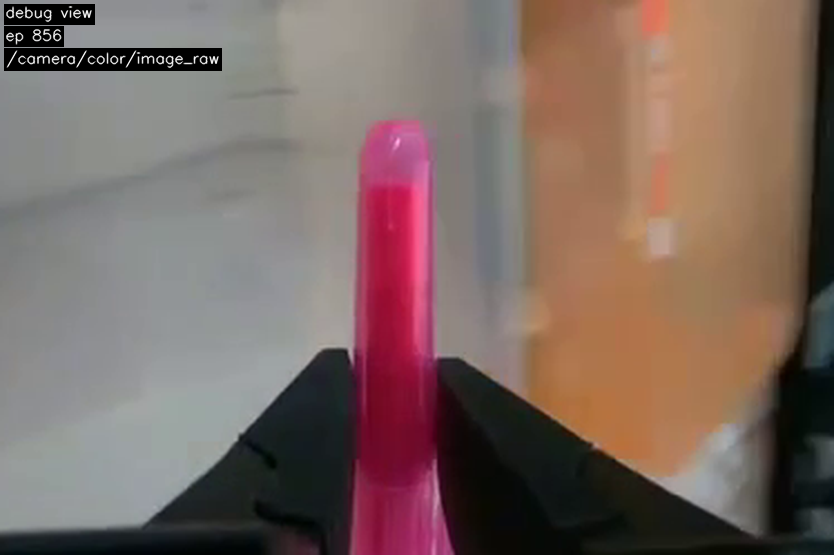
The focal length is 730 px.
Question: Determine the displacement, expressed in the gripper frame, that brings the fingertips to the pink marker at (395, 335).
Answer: Left 2 millimetres, up 13 millimetres and back 9 millimetres

